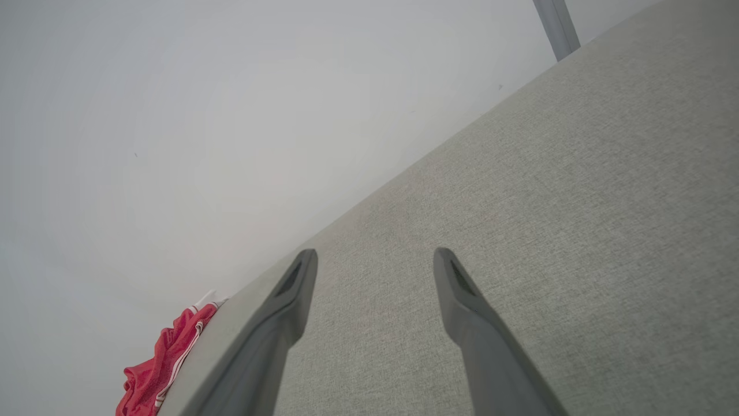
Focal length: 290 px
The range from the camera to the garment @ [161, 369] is 549 mm.
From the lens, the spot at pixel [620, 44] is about 305 mm away.
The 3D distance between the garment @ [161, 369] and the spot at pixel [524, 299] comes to 680 mm.
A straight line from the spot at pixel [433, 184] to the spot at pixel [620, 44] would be 259 mm long.
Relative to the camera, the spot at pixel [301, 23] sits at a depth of 481 mm.
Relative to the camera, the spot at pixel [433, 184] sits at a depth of 346 mm.
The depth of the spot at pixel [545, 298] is 178 mm.
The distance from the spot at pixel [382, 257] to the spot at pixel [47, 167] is 819 mm.
